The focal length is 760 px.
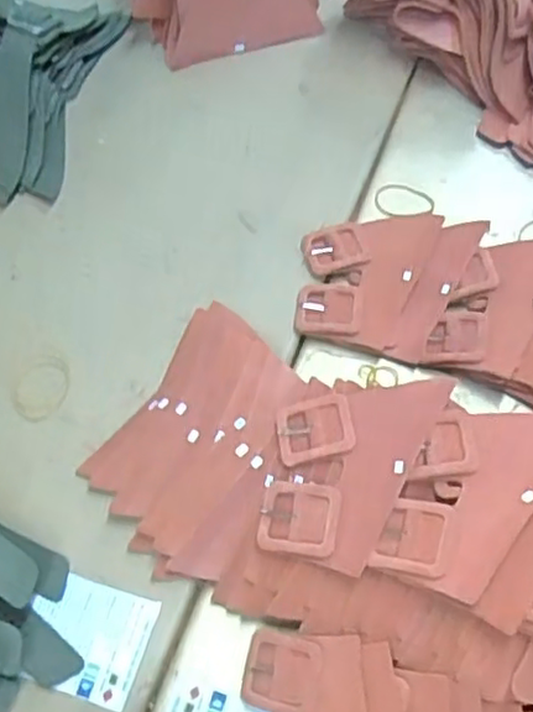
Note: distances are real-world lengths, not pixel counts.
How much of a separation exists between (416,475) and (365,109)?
416mm

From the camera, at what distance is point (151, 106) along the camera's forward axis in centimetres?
74.7

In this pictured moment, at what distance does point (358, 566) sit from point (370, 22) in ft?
1.84

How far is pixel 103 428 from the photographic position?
0.57 meters

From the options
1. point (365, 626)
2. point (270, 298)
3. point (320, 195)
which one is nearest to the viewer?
point (365, 626)

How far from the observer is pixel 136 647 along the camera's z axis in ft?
1.59

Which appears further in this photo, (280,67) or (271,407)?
(280,67)

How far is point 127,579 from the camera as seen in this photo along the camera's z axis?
506mm

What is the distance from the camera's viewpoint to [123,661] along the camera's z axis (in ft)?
1.57

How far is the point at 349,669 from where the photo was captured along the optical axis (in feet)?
1.48

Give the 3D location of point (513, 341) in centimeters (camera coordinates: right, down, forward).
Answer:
(18.6, -1.0, 58.2)

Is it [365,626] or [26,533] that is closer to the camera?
[365,626]

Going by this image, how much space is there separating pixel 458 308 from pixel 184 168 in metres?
0.29

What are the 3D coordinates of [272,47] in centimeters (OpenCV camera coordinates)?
(0.5, -31.3, 78.1)

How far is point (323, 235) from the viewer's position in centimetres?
64.4

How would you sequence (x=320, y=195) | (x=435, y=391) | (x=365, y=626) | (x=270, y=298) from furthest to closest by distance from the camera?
1. (x=320, y=195)
2. (x=270, y=298)
3. (x=435, y=391)
4. (x=365, y=626)

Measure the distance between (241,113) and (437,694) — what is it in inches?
21.18

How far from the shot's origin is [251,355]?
567 mm

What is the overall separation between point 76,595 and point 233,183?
388 millimetres

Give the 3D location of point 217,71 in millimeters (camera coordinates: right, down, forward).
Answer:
(-51, -286, 770)

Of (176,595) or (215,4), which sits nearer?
(176,595)

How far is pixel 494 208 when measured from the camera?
0.68 metres

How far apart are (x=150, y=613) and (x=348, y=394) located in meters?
0.20
